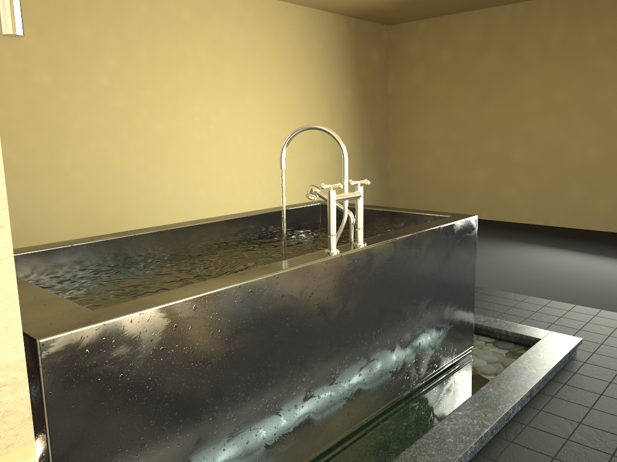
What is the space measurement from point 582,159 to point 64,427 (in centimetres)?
628

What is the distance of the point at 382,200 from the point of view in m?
7.96

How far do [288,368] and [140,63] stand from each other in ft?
13.0

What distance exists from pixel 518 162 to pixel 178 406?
6110mm

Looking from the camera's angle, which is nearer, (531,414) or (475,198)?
(531,414)

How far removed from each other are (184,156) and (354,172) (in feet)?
9.16

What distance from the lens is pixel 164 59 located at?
16.6 feet

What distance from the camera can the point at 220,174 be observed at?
18.6 feet

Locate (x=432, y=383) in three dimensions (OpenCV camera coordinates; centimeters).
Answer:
(58, 75, 249)

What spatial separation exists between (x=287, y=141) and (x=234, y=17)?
13.5 ft

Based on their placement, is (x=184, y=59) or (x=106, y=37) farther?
(x=184, y=59)

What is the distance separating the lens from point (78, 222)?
460cm

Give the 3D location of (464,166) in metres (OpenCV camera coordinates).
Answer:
(2.09, -0.75, 7.13)

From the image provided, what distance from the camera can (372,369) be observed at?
2126mm

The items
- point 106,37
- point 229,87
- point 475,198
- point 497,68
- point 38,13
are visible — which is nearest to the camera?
point 38,13

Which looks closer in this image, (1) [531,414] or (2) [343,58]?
(1) [531,414]

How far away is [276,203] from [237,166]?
2.45 feet

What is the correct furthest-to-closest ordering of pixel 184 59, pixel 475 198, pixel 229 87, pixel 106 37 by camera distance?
1. pixel 475 198
2. pixel 229 87
3. pixel 184 59
4. pixel 106 37

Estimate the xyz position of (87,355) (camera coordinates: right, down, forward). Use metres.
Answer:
(-0.51, 0.31, 1.24)

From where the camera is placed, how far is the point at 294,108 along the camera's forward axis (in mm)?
6403

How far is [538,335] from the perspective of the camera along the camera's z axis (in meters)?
2.86

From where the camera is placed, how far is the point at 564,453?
1.96 m

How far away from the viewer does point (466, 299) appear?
269 cm
